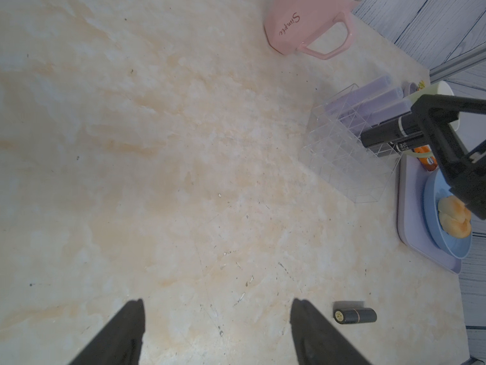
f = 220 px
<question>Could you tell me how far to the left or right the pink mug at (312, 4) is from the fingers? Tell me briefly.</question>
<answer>12.0 cm to the right, roughly.</answer>
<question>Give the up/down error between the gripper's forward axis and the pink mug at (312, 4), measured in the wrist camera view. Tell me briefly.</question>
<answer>Move 15.1 cm up.</answer>
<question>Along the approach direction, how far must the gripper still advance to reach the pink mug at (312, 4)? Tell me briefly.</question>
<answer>Estimated 25.7 cm.</answer>
